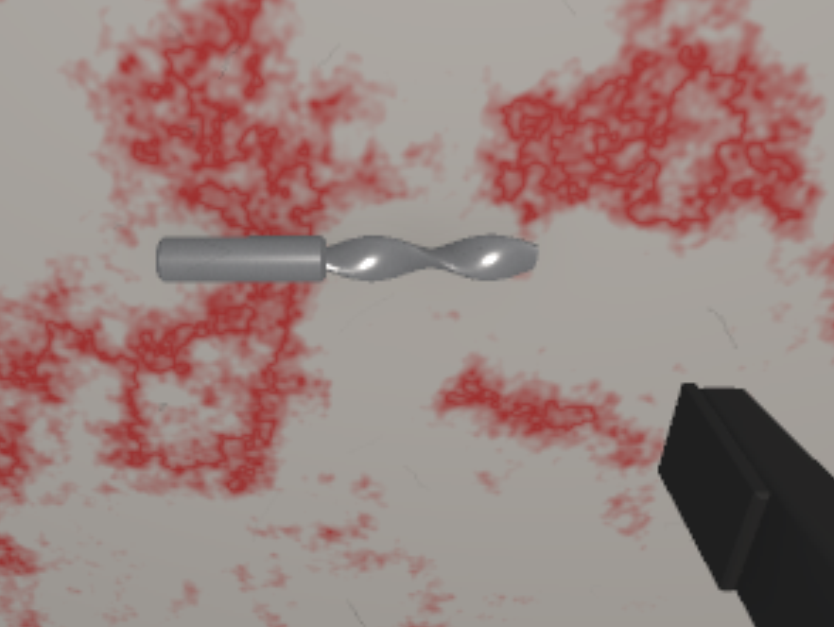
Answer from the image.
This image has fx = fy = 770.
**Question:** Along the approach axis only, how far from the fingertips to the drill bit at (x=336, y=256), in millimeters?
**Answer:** Roughly 89 mm

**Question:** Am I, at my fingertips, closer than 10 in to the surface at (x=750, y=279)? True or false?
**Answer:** True

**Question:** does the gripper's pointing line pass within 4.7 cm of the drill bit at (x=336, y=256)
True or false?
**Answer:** True

